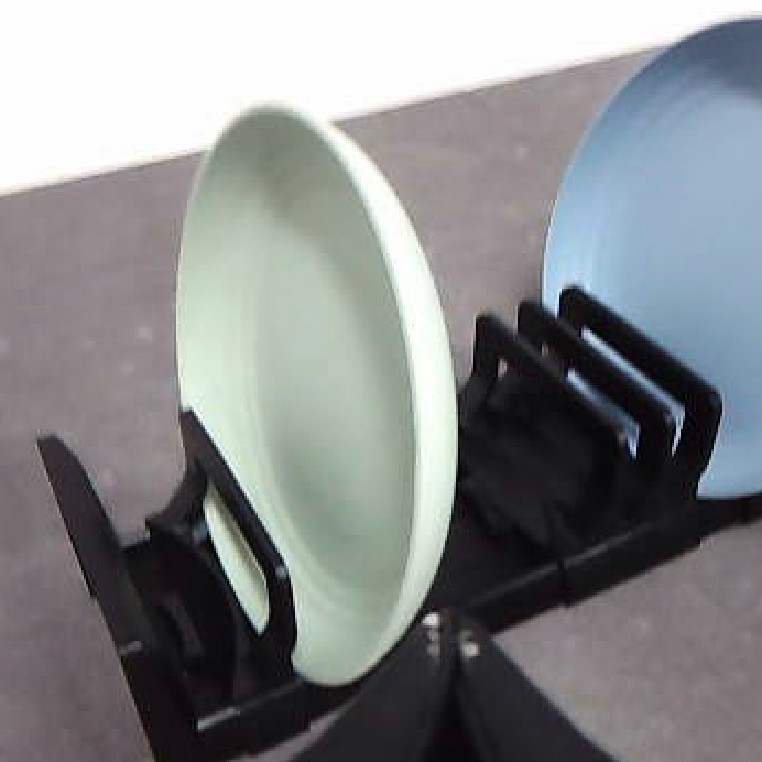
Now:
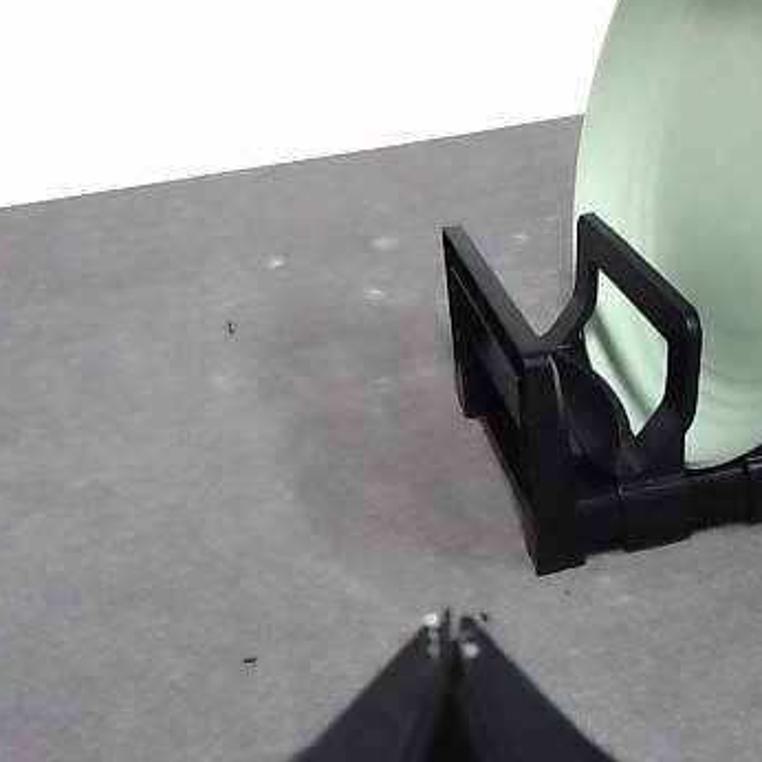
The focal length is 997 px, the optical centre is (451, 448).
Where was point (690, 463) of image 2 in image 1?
[302, 673]
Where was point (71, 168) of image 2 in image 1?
out of view
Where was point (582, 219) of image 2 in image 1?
[185, 413]
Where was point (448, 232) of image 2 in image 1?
[43, 442]
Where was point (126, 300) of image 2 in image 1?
out of view
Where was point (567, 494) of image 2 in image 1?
[180, 721]
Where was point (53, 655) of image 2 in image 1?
out of view
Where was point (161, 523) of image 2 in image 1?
out of view
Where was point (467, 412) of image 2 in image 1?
[94, 592]
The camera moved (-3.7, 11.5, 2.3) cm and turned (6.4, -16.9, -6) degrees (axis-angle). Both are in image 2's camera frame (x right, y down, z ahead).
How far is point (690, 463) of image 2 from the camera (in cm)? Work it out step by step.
In image 1: (302, 673)
Lens distortion: small
Without the rotation = (302, 673) rotated by (-6.4, 16.9, 6) degrees = (568, 791)
Parallax in y = 791 − 463 = 328 px
Pixels from centre = 791 − 448 = 343 px
Depth = (focal length × move down − pixels from centre × move ahead) ÷ parallax = (997 × 11.5 − 343 × 2.3) ÷ 328 = (11465.5 − 788.9) ÷ 328 = 10676.6 ÷ 328 = 32.6 cm
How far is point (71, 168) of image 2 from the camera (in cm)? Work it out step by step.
In image 1: out of view, so can't triangulate
Depth ≈ 71.8 cm
